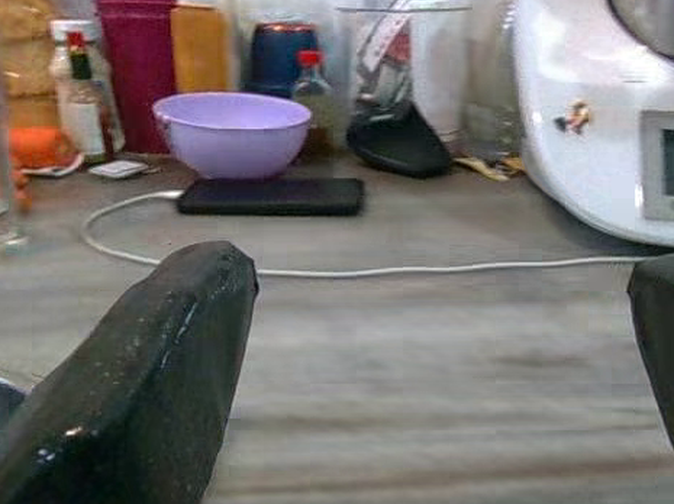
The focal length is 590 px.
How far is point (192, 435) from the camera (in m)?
0.074
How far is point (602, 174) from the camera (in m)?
0.416
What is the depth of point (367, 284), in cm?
37.1
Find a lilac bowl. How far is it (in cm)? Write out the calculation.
Position in the image: (223, 133)
Edge pixels: (164, 136), (305, 136)
Size in the image = 305 − 164 = 141 px
Actual size ≈ 12.1 cm
Depth = focal length × actual size ÷ size in the image = 590 × 12.1 ÷ 141 = 50.6 cm
